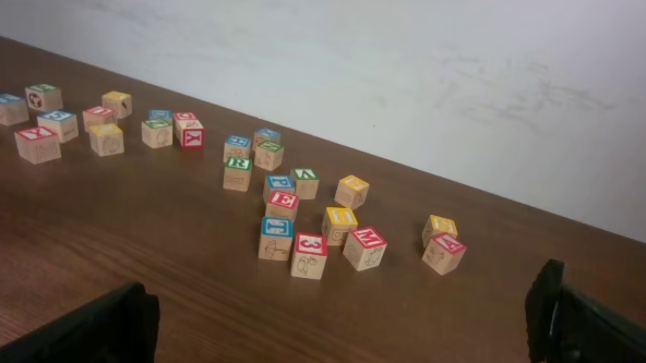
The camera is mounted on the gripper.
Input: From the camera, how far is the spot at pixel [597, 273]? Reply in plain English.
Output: The spot at pixel [597, 273] appears at a camera distance of 459 millimeters.
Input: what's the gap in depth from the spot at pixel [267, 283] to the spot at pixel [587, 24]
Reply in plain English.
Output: Along the depth axis, the spot at pixel [587, 24] lies beyond the spot at pixel [267, 283] by 132 millimeters.
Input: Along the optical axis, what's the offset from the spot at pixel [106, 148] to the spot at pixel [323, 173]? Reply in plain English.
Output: From the camera, the spot at pixel [323, 173] is more distant than the spot at pixel [106, 148] by 85 millimeters.
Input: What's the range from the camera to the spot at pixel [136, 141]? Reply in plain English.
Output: Along the camera's viewing axis, the spot at pixel [136, 141] is 501 millimeters out.
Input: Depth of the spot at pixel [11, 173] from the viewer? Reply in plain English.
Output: The camera sees the spot at pixel [11, 173] at a depth of 382 millimeters.
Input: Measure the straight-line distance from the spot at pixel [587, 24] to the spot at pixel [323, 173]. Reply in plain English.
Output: Measured in 3D, the distance from the spot at pixel [587, 24] to the spot at pixel [323, 173] is 408 millimeters.
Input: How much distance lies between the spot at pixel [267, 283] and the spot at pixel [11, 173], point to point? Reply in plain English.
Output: The distance separating the spot at pixel [267, 283] and the spot at pixel [11, 173] is roughly 310 millimeters.
